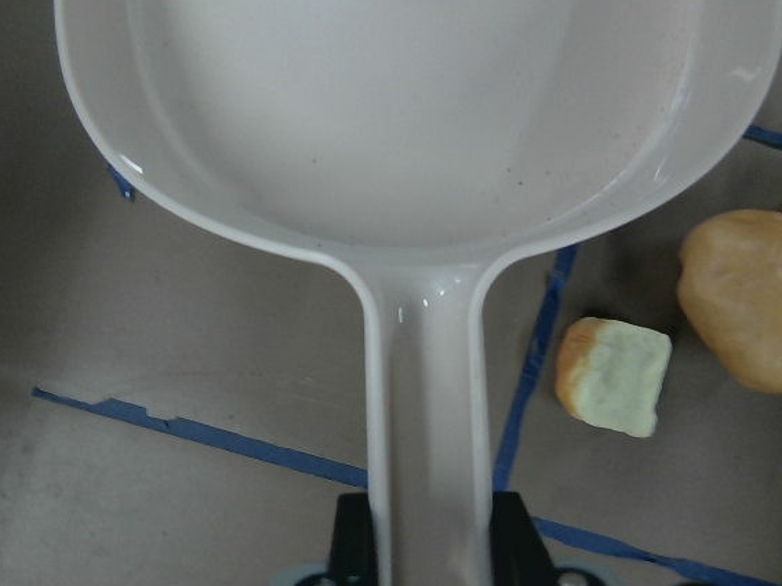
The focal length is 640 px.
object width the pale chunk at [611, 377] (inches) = 2
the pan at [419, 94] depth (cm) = 22
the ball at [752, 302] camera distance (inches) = 13
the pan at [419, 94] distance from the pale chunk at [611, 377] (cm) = 21
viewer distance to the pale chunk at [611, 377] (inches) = 14
